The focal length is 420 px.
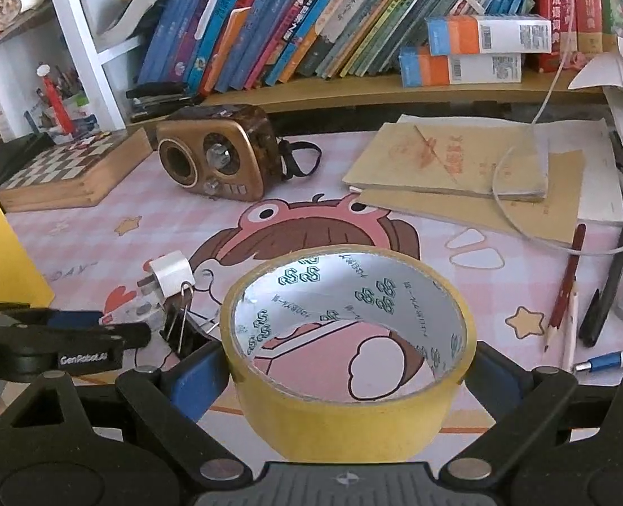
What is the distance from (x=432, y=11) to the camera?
1.452ft

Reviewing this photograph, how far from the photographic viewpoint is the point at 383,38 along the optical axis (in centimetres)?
48.7

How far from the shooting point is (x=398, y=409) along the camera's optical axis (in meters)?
0.094

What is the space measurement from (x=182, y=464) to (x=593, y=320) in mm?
244

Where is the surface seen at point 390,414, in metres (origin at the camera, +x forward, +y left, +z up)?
(0.094, -0.018, -0.039)

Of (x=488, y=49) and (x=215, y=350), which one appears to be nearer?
(x=215, y=350)

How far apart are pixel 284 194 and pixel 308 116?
0.190 m

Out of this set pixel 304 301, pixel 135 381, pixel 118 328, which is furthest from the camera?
pixel 118 328

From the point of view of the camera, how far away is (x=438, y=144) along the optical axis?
1.306 ft

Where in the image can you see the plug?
[167,276]

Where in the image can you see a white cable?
[494, 181]

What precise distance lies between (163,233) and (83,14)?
42.9 cm

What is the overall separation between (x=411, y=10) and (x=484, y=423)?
0.469 m

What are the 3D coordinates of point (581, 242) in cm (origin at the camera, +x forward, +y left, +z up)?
(26.5, -19.9, 0.7)

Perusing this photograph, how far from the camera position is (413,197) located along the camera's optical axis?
0.351 meters

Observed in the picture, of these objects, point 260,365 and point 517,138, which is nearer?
point 260,365

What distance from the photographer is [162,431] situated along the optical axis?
6.8 centimetres

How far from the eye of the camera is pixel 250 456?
21.2 cm

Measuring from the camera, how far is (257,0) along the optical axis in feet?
1.645
